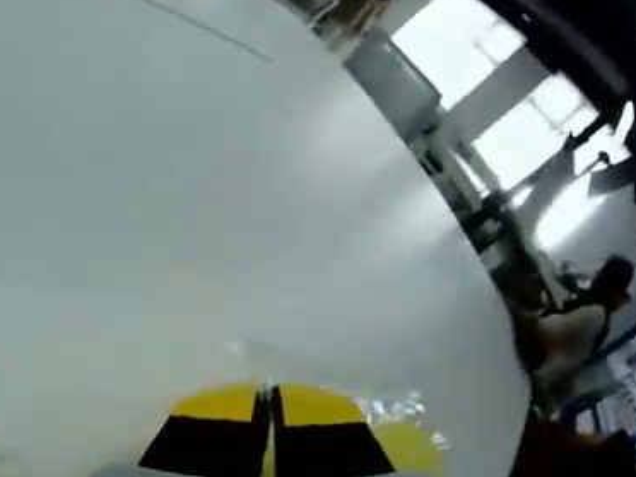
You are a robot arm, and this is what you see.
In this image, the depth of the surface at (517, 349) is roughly 54 centimetres.
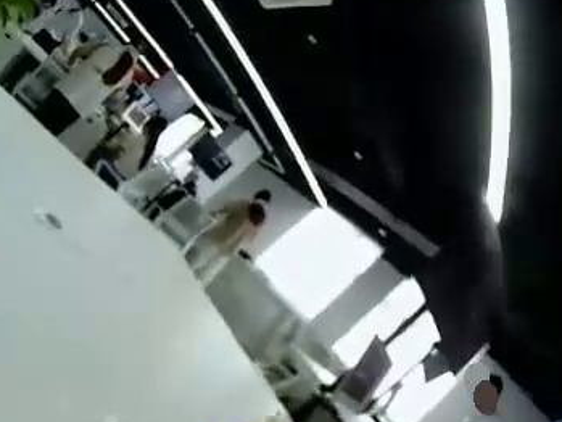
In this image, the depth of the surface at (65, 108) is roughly 219 centimetres.
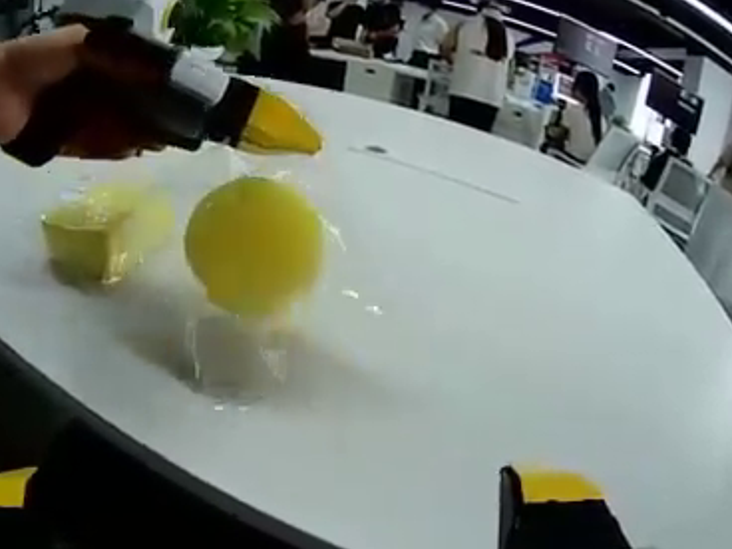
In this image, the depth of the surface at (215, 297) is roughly 24 centimetres.
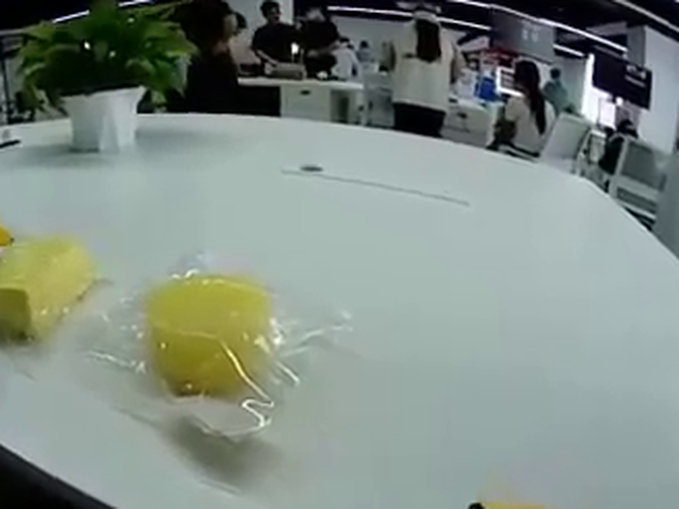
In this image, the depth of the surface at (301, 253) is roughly 41 centimetres.
